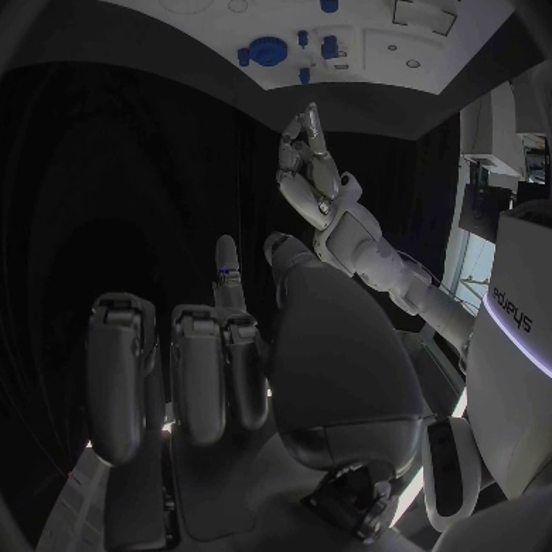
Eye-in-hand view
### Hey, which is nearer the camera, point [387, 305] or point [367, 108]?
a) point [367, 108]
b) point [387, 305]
a)

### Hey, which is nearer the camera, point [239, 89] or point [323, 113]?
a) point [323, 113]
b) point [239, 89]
b)

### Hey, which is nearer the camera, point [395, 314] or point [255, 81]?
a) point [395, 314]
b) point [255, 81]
b)

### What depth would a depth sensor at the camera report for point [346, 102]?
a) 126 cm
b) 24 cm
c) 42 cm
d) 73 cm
c)

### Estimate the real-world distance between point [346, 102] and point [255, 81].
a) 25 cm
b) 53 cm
a)

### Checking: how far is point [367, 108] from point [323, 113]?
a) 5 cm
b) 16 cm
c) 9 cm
b)

